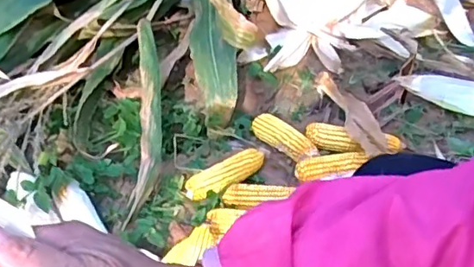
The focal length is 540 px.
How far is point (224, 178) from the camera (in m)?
0.948
